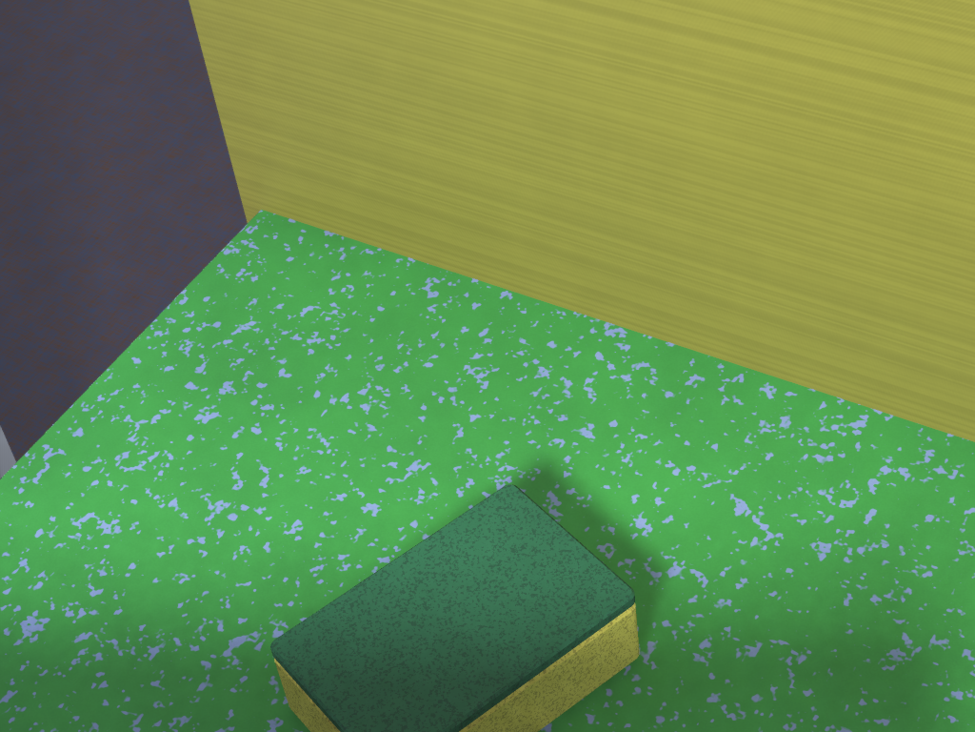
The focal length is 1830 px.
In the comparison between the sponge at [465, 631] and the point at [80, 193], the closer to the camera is the sponge at [465, 631].
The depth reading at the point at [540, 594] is 66.5 centimetres.
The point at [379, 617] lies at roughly 66.5 centimetres from the camera.
